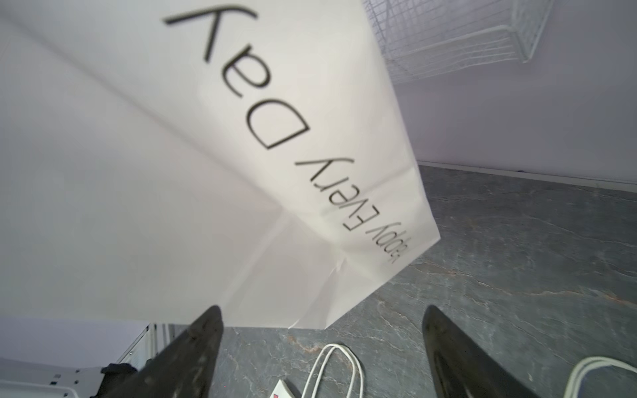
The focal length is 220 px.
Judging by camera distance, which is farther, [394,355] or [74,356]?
[74,356]

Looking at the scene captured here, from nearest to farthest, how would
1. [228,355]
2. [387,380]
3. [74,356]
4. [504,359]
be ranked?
1. [504,359]
2. [387,380]
3. [228,355]
4. [74,356]

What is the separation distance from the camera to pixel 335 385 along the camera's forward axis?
0.344 metres

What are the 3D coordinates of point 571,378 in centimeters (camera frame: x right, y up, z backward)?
(26.5, -18.3, -23.5)

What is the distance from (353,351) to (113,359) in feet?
2.709

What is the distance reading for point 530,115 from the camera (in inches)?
12.81

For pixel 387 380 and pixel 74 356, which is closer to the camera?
pixel 387 380

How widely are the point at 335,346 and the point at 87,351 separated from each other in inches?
31.44

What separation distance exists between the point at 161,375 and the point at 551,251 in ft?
1.448

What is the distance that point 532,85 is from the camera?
300 millimetres

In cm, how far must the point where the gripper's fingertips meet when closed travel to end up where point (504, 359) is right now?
31.4

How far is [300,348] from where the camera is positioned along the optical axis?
0.410m

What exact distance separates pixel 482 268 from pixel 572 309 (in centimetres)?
9.4

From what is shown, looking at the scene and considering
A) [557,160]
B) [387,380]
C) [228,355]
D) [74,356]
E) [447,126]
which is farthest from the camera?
[74,356]

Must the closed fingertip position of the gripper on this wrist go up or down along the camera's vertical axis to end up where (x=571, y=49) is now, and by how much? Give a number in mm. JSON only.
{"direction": "up", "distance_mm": 204}

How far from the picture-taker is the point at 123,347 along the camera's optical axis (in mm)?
714

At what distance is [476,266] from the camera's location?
34.6cm

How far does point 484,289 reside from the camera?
0.322 m

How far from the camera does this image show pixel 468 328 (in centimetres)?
30.4

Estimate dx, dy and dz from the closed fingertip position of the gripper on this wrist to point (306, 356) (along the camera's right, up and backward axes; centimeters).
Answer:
(-2.5, -21.9, -30.1)

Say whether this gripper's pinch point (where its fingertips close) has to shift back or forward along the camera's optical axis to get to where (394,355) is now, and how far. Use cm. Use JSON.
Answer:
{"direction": "forward", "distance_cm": 23.3}

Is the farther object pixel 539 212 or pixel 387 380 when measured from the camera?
pixel 539 212

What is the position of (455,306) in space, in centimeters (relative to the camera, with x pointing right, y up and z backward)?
(19.8, -15.5, -32.8)

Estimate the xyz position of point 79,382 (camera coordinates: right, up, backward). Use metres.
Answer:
(-0.452, -0.332, -0.419)

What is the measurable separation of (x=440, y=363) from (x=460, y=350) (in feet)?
0.057

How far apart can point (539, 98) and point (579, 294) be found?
9.38 inches

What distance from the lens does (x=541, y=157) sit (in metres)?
0.357
